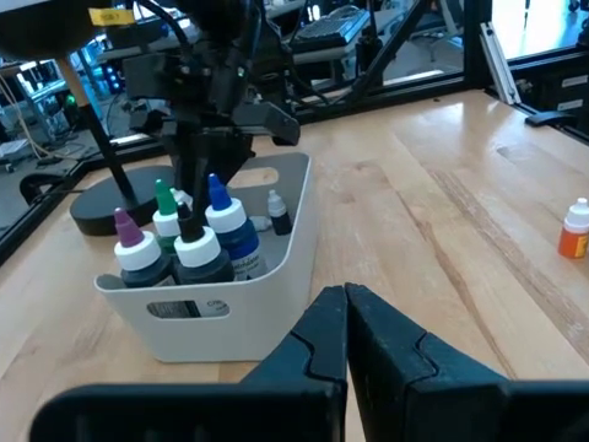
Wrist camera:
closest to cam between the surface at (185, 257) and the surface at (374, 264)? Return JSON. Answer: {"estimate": "surface at (185, 257)"}
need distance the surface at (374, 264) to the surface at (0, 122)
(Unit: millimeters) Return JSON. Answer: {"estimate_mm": 4540}
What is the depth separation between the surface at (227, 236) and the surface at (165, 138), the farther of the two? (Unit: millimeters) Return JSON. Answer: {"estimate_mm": 91}
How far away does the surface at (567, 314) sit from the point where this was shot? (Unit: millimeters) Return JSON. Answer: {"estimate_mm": 266}
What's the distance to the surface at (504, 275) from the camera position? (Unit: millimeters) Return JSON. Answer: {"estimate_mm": 309}
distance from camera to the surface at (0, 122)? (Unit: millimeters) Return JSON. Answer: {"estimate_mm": 3770}
